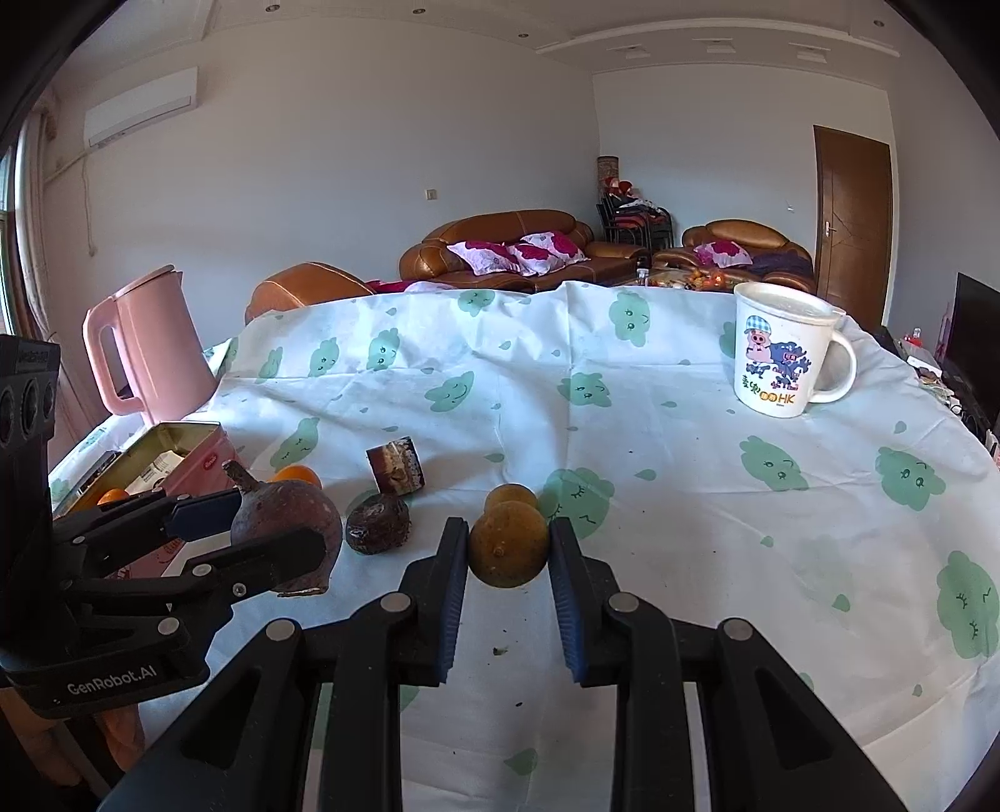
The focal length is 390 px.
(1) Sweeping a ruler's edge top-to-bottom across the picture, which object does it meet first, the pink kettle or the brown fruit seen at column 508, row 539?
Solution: the pink kettle
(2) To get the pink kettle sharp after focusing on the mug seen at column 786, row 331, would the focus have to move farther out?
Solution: yes
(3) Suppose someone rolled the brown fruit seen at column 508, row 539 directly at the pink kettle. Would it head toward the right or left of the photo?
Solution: left
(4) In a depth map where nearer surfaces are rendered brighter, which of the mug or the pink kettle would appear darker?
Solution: the pink kettle
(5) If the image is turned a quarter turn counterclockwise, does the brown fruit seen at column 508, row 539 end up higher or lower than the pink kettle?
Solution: higher
